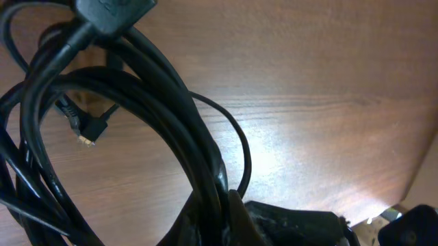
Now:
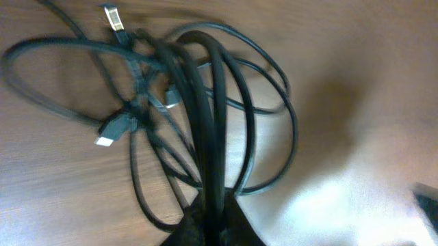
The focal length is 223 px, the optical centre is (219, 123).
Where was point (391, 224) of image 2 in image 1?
[327, 195]
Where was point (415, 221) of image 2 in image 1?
[349, 191]
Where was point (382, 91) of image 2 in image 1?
[318, 58]
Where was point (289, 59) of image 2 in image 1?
[204, 9]
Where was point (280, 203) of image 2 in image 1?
hidden
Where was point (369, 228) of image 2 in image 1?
[305, 200]
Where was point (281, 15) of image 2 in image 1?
out of view
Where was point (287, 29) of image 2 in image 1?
out of view
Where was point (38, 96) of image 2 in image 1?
out of view
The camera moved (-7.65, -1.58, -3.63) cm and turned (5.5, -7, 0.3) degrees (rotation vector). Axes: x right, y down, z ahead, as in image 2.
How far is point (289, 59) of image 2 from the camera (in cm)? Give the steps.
Match in image 1: (204, 9)
Lens distortion: small
Corrected for the turn = (204, 9) rotated by (-5.5, 7, -0.3) degrees = (231, 35)
Shift in x = 231 - 289 = -58 px
Pixels from centre = 231 - 219 = 12 px
Depth = (focal length * move right - pixels from centre * move ahead) / shift = (223 * (-7.65) - 12 * (-3.63)) / (-58) = (-1705.95 - (-43.56)) / (-58) = -1662.39 / (-58) = 28.7 cm
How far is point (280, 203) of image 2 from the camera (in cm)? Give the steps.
Match in image 1: hidden, so can't triangulate
Depth by eye ≈ 34.9 cm
